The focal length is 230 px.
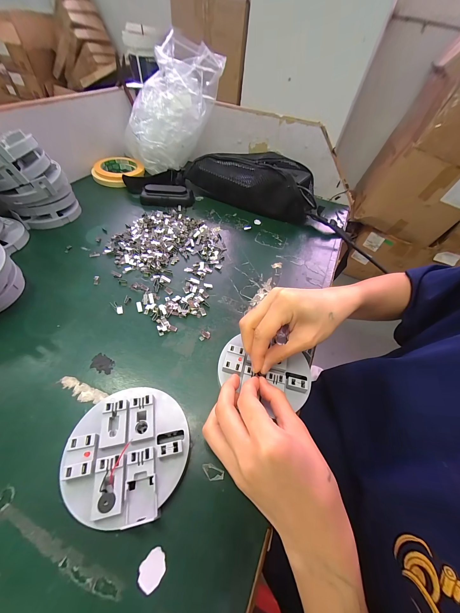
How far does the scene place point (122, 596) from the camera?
0.155 metres

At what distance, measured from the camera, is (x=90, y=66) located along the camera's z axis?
4.788 ft

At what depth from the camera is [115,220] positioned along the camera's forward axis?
16.73 inches

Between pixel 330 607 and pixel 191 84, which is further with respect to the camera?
pixel 191 84

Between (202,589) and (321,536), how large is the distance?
0.311 feet

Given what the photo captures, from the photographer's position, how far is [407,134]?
50.34 inches

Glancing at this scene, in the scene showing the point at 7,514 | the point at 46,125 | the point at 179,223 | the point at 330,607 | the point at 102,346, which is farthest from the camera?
the point at 46,125

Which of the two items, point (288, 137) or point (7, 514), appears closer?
point (7, 514)

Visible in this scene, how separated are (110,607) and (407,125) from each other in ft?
6.431

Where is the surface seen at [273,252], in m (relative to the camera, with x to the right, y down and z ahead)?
(0.078, -0.096, 0.403)

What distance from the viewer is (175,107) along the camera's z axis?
0.442 metres

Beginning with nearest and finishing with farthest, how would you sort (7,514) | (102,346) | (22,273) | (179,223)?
(7,514)
(102,346)
(22,273)
(179,223)

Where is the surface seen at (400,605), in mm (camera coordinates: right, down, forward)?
(125, 219, 165)

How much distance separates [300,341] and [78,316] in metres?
0.275

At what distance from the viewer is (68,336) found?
0.895 feet

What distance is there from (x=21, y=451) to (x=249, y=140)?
0.650 m

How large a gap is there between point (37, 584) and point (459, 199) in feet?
5.285

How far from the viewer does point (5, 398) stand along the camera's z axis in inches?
8.91

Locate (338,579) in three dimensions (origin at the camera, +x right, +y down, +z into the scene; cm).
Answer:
(7.2, 18.0, 14.8)

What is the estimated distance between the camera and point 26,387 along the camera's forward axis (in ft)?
0.766

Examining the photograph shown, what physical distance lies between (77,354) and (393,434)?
337 millimetres

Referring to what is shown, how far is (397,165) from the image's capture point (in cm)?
102.5

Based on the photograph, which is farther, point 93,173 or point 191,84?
point 93,173
